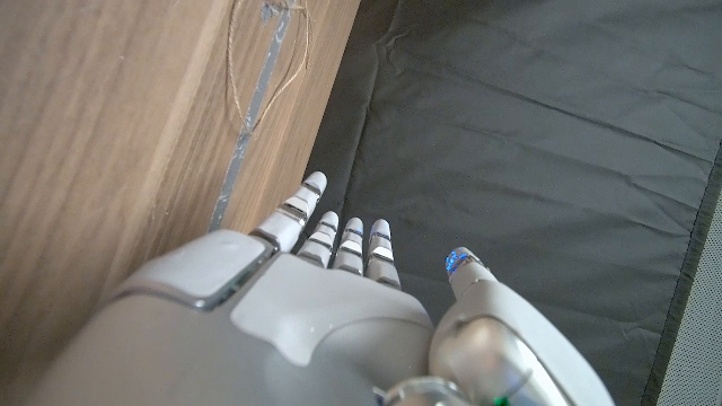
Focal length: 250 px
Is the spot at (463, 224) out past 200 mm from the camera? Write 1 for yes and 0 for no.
1
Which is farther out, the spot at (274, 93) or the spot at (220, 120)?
spot at (274, 93)
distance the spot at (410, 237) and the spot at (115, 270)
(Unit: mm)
428
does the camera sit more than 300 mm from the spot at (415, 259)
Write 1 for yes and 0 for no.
1
